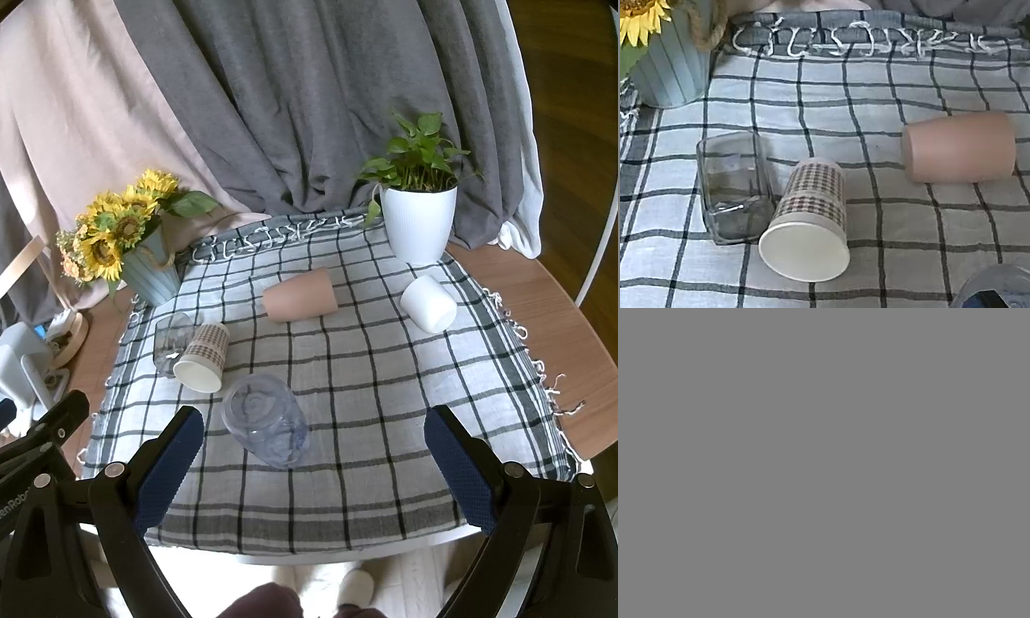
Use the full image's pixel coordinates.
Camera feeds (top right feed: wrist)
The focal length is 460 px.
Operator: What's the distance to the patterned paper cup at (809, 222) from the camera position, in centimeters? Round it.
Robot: 34 centimeters.
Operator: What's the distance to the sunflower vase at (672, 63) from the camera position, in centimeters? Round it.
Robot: 52 centimeters.
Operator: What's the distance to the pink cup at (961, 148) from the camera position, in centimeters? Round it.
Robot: 42 centimeters.
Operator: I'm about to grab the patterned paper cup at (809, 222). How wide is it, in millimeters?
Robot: 63 millimeters.
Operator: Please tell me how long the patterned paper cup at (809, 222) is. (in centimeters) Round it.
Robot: 10 centimeters.
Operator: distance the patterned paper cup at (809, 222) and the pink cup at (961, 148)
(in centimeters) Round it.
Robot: 18 centimeters.
